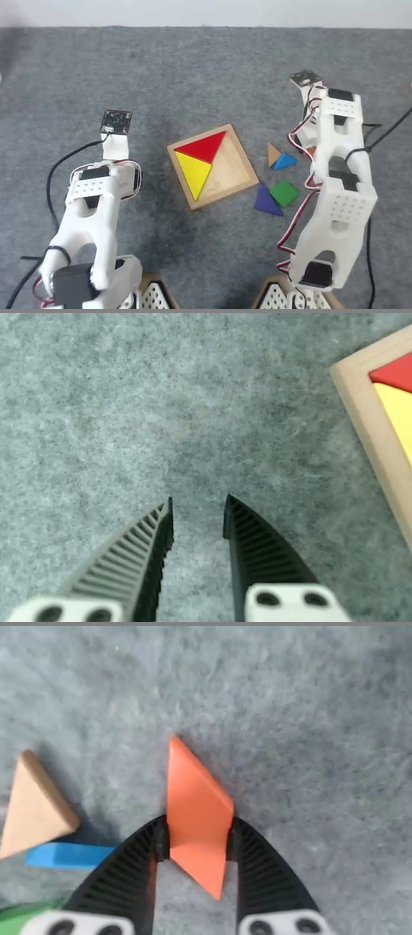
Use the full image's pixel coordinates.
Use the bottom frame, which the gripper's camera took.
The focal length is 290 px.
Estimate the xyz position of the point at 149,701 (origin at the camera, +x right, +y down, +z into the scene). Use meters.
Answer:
(-0.022, -0.028, 0.102)

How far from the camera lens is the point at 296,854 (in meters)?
0.127

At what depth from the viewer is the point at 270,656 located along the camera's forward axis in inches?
3.82

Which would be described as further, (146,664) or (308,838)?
(308,838)

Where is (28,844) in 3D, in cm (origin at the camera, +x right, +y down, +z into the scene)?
(-7.3, 2.5, 11.6)

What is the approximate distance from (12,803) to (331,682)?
0.124 m

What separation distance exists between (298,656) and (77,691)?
7.6cm

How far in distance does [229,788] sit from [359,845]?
2.48 inches

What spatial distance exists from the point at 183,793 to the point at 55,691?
5.6 centimetres

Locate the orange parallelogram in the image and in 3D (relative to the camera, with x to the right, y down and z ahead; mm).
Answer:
(196, 819), at (-6, 15, 113)

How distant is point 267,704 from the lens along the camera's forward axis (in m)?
0.103

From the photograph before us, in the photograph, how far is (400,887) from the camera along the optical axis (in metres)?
0.136

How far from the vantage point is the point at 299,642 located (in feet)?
0.313

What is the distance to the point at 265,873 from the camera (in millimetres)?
92

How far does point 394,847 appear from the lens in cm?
12.6

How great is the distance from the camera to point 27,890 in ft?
0.448

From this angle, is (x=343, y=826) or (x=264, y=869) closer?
(x=264, y=869)
